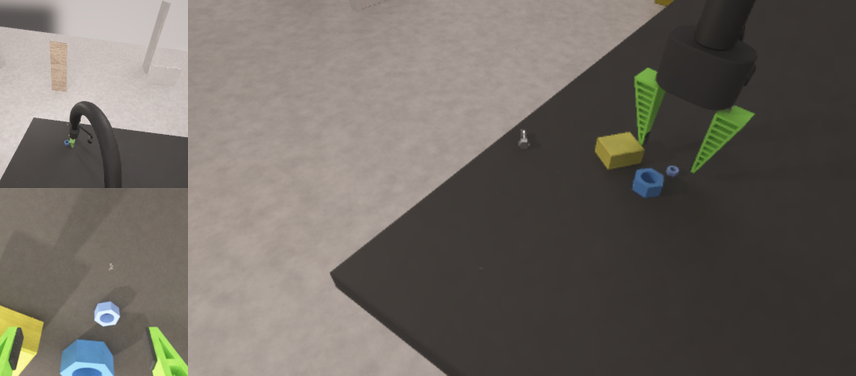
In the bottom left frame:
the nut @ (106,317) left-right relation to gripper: right
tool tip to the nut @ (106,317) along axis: 1.5 cm
